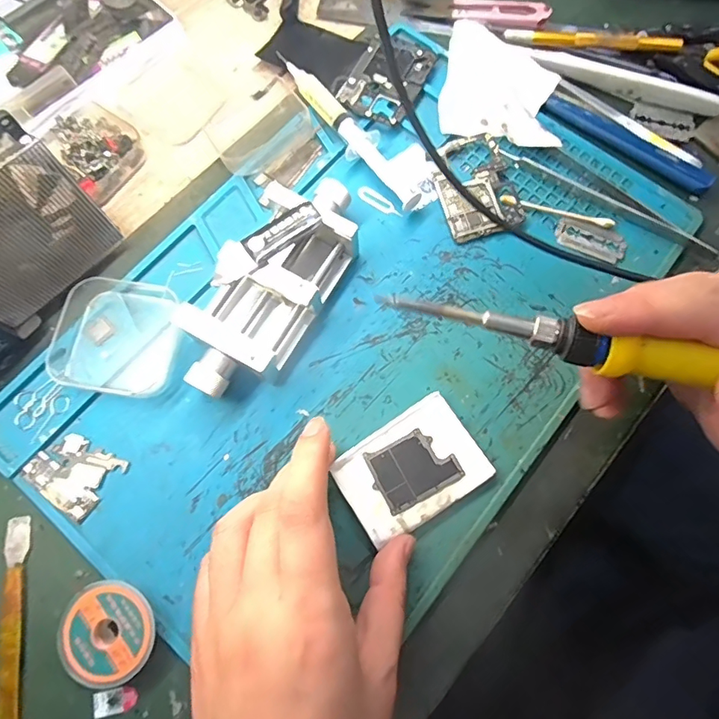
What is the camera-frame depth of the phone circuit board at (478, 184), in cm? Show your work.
Opposite edges: (456, 139), (491, 235)
Physical size across the line of sight: about 6.4 cm
Size in the image = sqrt((491 - 456)^2 + (235 - 139)^2) = 102 px
Focal length: about 480 px
Depth = focal length * physical size / size in the image = 480 * 6.4 / 102 = 30.1 cm
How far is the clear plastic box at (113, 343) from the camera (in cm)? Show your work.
Opposite edges: (51, 336), (181, 336)
Physical size across the line of sight: about 7.2 cm
Size in the image = 181 - 51 = 130 px
Depth = focal length * physical size / size in the image = 480 * 7.2 / 130 = 26.6 cm
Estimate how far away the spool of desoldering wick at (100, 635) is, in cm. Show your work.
Opposite edges: (104, 580), (104, 689)
Physical size across the line of sight: about 5.2 cm
Size in the image = 689 - 580 = 109 px
Depth = focal length * physical size / size in the image = 480 * 5.2 / 109 = 22.9 cm
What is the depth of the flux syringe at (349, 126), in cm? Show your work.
Opposite edges: (281, 55), (421, 207)
Physical size across the line of sight: about 13.2 cm
Size in the image = sqrt((421 - 281)^2 + (207 - 55)^2) = 207 px
Depth = focal length * physical size / size in the image = 480 * 13.2 / 207 = 30.6 cm
